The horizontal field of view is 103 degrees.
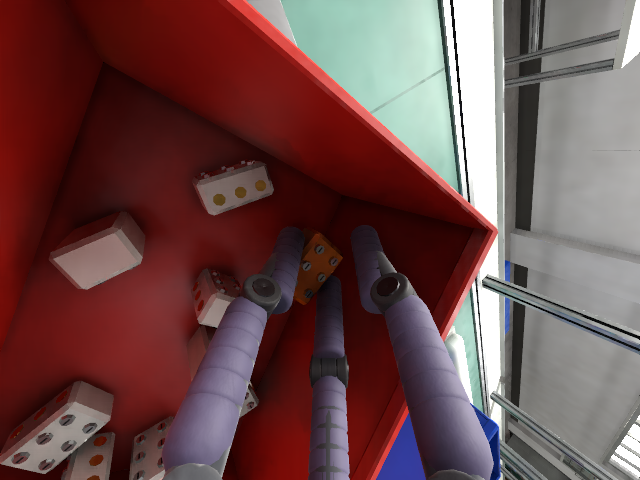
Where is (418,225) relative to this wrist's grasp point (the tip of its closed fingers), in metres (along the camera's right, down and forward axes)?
(0.048, -0.021, 0.005)

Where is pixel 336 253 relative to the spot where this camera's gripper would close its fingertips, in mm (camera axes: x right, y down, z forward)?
(5, -6, 9)

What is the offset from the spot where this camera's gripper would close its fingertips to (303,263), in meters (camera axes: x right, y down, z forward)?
(-0.012, -0.002, 0.000)

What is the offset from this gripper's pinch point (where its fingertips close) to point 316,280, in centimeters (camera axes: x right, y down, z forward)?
(-0.6, 0.8, 0.8)

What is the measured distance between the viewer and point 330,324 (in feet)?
0.388

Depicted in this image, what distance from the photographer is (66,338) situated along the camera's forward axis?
12.9 cm

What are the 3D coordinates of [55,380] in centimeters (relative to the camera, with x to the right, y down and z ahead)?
(-13.7, 7.3, 13.2)

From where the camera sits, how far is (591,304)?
9.873ft

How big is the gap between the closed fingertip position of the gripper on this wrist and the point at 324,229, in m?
0.067

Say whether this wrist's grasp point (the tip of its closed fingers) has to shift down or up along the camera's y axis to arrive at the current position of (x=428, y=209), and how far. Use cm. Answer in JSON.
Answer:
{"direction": "up", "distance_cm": 2.7}

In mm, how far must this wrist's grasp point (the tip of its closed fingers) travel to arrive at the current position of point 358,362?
56

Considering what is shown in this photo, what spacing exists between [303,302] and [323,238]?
0.120 feet

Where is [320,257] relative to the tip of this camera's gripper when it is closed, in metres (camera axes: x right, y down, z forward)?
(-0.004, -0.004, 0.005)

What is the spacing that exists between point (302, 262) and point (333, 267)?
0.020 meters

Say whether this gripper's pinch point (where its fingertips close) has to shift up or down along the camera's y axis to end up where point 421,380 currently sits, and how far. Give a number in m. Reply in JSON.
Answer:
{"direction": "down", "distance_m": 0.019}

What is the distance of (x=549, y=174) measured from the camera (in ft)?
8.415

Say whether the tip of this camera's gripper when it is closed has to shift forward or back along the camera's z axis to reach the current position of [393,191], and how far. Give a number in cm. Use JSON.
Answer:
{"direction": "back", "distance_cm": 1.9}

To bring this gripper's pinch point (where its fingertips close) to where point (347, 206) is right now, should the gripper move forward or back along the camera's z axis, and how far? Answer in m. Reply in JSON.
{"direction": "forward", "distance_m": 0.055}

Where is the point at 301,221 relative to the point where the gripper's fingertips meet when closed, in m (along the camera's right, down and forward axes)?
(-0.017, -0.027, 0.051)

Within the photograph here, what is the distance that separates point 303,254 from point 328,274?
2.0 centimetres
